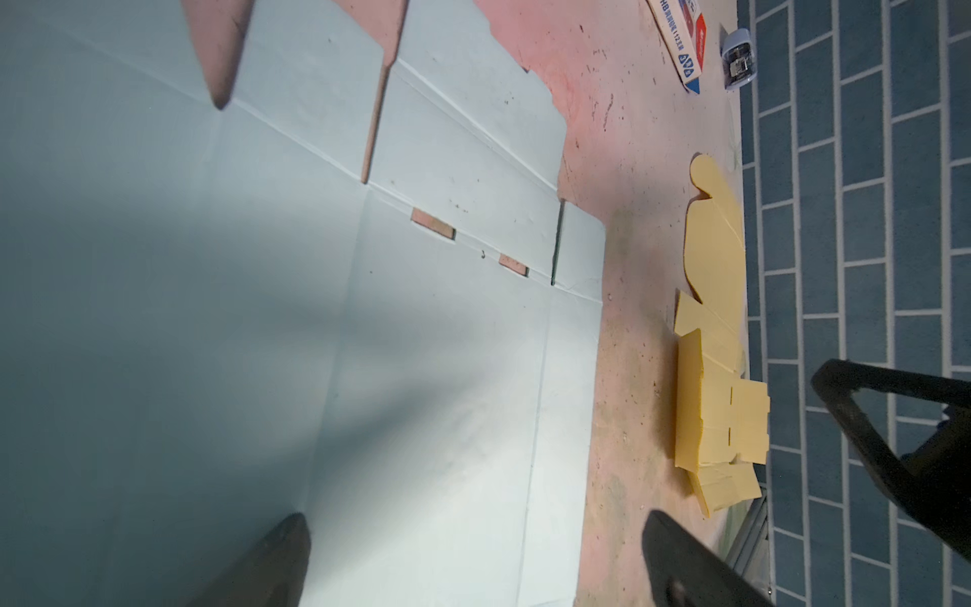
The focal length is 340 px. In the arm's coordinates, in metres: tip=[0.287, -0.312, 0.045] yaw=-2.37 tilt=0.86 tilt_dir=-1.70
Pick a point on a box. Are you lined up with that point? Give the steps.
Box: at (689, 36)
Spot straight below the gripper: (401, 488)
Offset right in the picture ≈ 0.255 m
Offset up in the picture ≈ 0.279 m
Picture right, in the arm's axes = (cos(yaw), sin(yaw)) = (cos(-2.37), sin(-2.37)) = (-0.717, -0.697)
Picture up, in the arm's axes = (-sin(yaw), cos(yaw)) = (0.697, -0.717)
Move = offset right * picture right + offset up * picture up = 0.255 * (-0.717, -0.697) + 0.279 * (0.697, -0.717) = (0.012, -0.378) m
New position = tip + move = (0.287, -0.312) + (0.012, -0.378) = (0.299, -0.690) m
Length of the move = sqrt(0.012^2 + (-0.378)^2) = 0.378 m
Lined up (within 0.02 m)? 0.378 >= 0.02, so no
